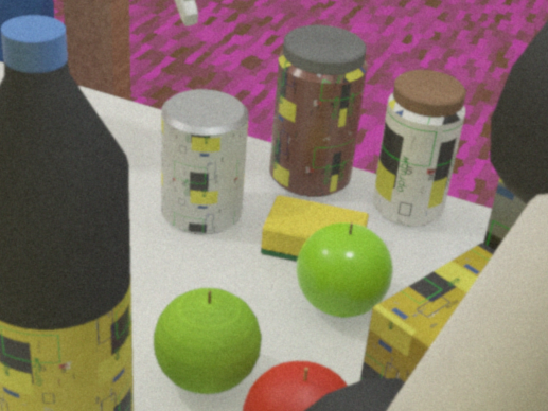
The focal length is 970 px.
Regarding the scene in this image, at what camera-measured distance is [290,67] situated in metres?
0.862

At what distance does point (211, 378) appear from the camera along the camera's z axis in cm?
66.9

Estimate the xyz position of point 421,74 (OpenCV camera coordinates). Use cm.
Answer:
(13.2, -11.7, 86.2)

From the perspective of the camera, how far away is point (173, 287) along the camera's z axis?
802mm

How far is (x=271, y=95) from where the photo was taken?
9.640ft

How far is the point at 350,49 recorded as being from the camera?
864 millimetres

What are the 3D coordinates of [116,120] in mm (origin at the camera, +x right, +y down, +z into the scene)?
(-164, -89, 1017)

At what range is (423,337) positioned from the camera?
2.152ft

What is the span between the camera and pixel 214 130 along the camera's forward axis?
80.3 cm

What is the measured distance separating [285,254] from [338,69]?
0.554 ft

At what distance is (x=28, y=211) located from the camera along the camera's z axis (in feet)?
1.579

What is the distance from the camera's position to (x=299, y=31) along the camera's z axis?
0.886 m

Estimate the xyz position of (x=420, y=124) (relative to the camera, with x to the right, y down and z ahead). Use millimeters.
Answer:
(126, -70, 831)
